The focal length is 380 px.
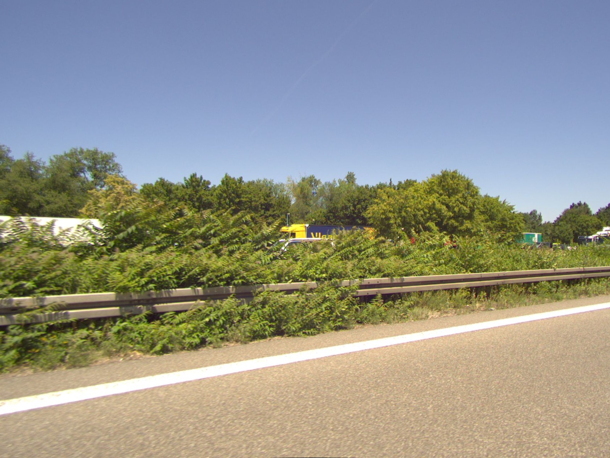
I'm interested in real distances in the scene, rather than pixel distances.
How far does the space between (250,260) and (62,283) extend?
8.38 feet

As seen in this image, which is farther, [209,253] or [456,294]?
[456,294]

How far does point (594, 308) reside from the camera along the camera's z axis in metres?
7.91

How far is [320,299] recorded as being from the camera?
19.7 ft

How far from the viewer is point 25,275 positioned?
186 inches

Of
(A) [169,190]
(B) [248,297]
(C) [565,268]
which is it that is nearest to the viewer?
(B) [248,297]

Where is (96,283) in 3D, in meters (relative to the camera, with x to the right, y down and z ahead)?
(-2.75, 0.69, 5.04)

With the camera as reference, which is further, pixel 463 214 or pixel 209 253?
pixel 463 214

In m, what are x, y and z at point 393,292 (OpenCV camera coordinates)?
(1.90, 1.30, 7.99)

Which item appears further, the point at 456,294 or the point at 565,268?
the point at 565,268

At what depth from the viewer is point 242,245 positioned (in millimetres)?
6578

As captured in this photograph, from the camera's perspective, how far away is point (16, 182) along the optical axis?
59387mm

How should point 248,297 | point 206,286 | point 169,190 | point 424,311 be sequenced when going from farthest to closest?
point 169,190 > point 424,311 > point 248,297 > point 206,286

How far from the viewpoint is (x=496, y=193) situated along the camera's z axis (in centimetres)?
5696

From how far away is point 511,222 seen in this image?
54.0m

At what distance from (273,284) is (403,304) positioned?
2527mm

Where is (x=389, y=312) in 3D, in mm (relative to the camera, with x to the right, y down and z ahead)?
(1532, 1438, 6711)

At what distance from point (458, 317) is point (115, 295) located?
565cm

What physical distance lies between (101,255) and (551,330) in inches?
290

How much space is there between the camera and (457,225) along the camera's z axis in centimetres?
4227

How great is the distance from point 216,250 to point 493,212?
58.5 metres

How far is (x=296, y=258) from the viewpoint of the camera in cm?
766

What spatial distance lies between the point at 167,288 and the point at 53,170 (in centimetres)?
7296
